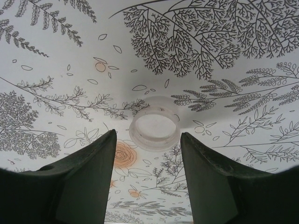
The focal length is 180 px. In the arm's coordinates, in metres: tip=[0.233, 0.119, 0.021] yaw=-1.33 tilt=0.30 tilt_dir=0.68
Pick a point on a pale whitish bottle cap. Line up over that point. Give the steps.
Pale whitish bottle cap: at (154, 129)
Going straight down, the gripper lands at: (150, 125)
Gap right in the picture ≈ 0.004 m
Gap up in the picture ≈ -0.004 m
Picture right, in the arm's axes = (cos(yaw), sin(yaw)) = (cos(-1.33), sin(-1.33)) = (0.238, -0.971)
Picture up, in the arm's axes = (-sin(yaw), cos(yaw)) = (0.971, 0.238)
Move = gap right × picture right + gap up × picture up = 0.004 × (0.238, -0.971) + (-0.004) × (0.971, 0.238) = (-0.003, -0.005) m
Target = tip + move = (0.233, 0.119) + (-0.003, -0.005) = (0.230, 0.114) m
Distance to move = √((-0.003)² + (-0.005)²) = 0.006 m
Lined up already (within 0.02 m)? 0.006 < 0.02, so yes
